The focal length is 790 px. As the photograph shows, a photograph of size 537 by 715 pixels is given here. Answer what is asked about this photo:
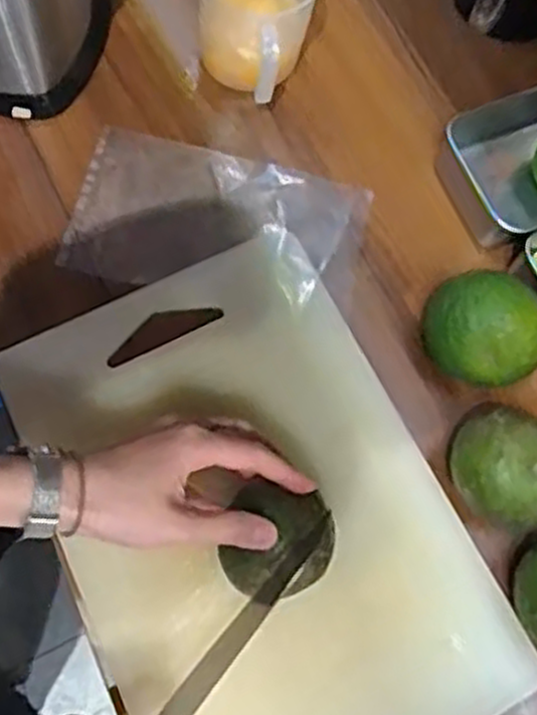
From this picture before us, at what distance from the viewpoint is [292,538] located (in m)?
0.492

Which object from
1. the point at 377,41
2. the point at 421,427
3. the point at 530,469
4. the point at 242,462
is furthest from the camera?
the point at 377,41

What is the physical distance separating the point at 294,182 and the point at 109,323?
0.618 feet

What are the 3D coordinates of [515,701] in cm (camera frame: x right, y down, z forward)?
(15.1, 21.0, 56.1)

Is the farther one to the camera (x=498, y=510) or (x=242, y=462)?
(x=498, y=510)

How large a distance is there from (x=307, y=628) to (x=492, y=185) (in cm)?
37.5

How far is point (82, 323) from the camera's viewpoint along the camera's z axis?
0.585 metres

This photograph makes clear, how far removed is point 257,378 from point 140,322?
0.096 meters

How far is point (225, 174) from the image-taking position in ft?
2.074

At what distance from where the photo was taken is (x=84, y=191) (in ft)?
2.022

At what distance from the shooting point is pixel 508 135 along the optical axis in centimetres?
66.2

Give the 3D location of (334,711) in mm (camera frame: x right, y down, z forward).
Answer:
(38, 217, 552)

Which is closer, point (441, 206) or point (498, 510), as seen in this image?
point (498, 510)

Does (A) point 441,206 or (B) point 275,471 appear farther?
(A) point 441,206

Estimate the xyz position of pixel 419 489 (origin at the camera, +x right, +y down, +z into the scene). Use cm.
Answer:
(10.2, 8.7, 58.6)

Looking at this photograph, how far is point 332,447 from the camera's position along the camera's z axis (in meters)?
0.589

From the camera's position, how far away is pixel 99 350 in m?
0.582

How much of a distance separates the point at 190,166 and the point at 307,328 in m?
0.167

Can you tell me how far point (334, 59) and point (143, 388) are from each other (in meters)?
0.336

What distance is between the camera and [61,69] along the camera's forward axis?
0.570 meters

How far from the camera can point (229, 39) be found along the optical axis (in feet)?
1.940

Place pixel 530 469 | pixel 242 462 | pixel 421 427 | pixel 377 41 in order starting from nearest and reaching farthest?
pixel 242 462 → pixel 530 469 → pixel 421 427 → pixel 377 41

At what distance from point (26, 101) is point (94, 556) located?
0.355m
